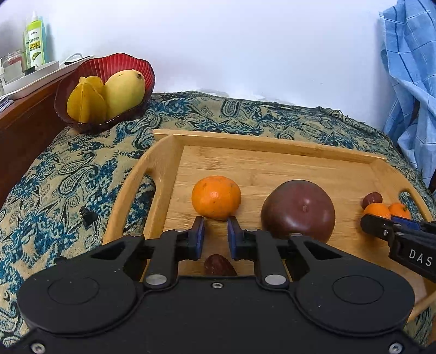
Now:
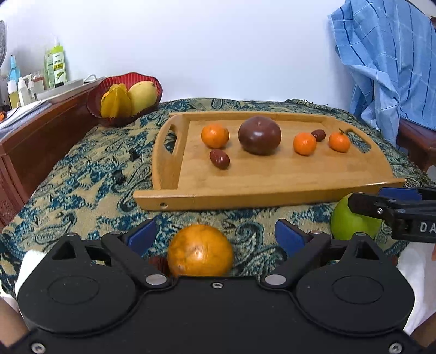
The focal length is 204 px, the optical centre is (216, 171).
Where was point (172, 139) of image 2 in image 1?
[150, 184]
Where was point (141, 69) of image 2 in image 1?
[134, 48]
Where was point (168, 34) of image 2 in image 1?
[173, 5]
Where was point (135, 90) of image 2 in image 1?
[114, 84]
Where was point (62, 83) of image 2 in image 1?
[33, 68]
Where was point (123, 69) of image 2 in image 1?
[113, 47]
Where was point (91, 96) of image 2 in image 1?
[63, 87]
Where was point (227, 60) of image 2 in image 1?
[249, 45]
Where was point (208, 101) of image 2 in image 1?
[217, 105]
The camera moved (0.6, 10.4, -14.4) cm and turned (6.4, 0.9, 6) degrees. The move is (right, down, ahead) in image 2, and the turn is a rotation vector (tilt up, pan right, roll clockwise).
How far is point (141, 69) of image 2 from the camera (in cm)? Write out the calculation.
In image 1: (134, 48)
Lens distortion: too large to triangulate
Depth ≈ 64.0 cm
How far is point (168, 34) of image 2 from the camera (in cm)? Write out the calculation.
In image 1: (173, 5)
Lens distortion: too large to triangulate
Depth ≈ 57.9 cm
